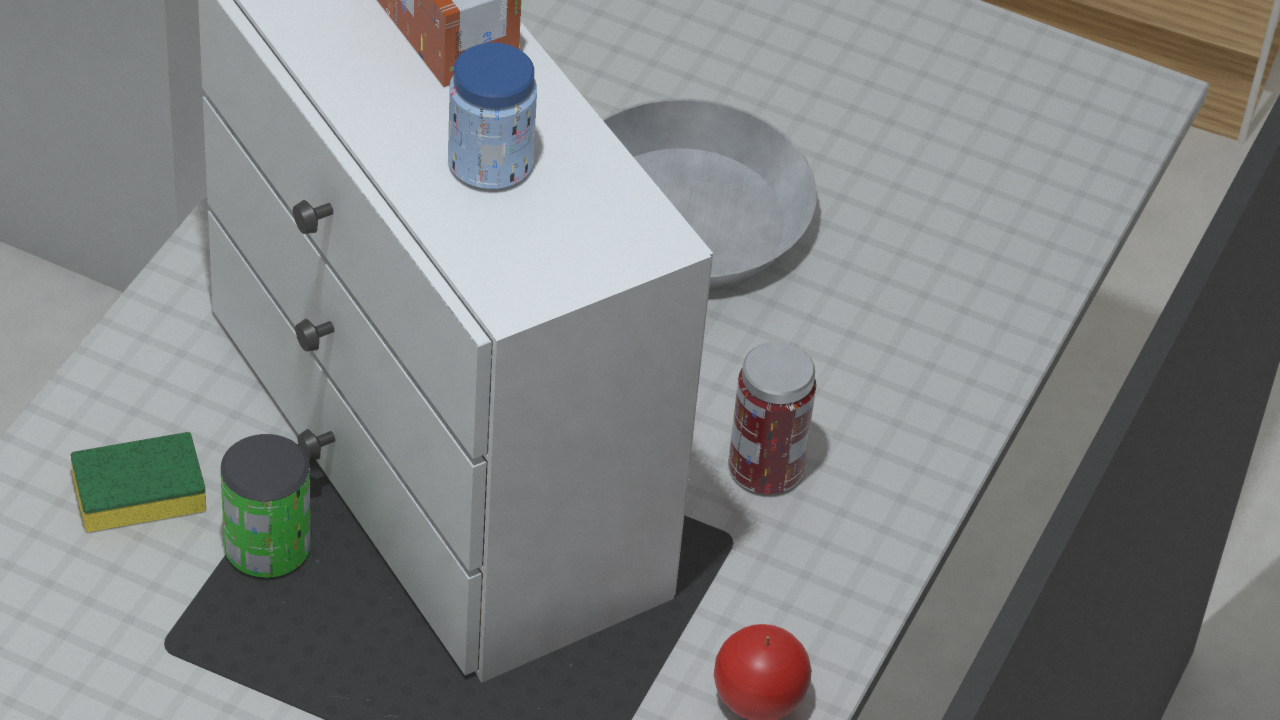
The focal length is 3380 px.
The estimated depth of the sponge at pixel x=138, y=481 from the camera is 9.6ft.
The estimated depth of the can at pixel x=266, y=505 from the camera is 9.2ft.
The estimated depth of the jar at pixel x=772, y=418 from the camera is 9.5ft.
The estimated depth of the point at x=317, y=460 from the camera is 9.7ft.
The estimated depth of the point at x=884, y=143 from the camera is 10.8ft.
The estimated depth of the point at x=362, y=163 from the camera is 8.6ft.
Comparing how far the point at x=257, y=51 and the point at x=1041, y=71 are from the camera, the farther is the point at x=1041, y=71.
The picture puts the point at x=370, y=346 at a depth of 9.0ft.
